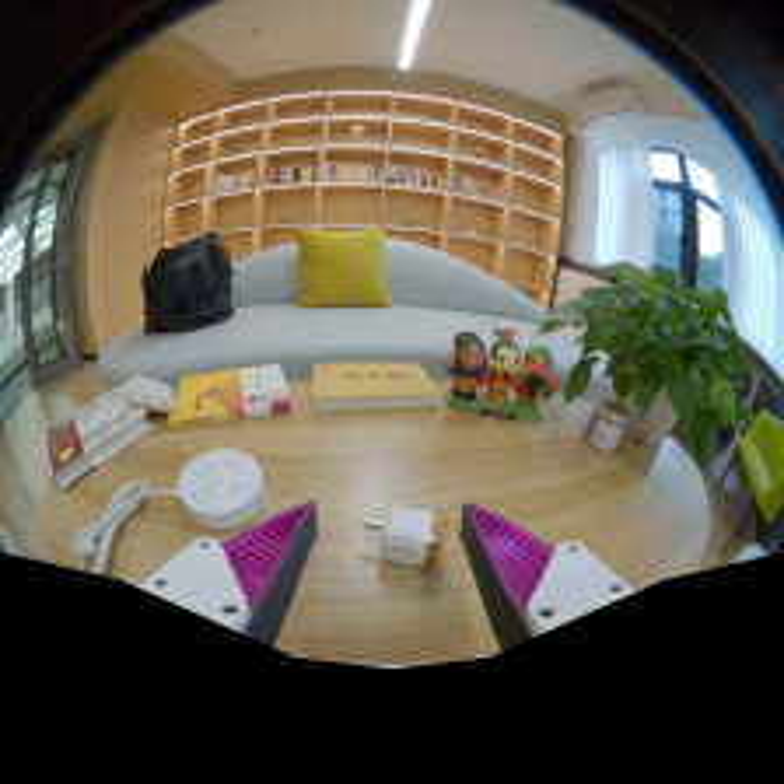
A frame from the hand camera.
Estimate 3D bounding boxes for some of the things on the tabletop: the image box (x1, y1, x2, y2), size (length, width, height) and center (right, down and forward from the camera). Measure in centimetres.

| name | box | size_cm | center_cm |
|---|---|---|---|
| white plug adapter | [382, 508, 434, 567] | [3.9, 3.5, 5.1] | [1.2, 13.3, 25.0] |
| white round power strip | [178, 448, 266, 528] | [9.8, 9.5, 3.1] | [-18.3, 10.9, 28.2] |

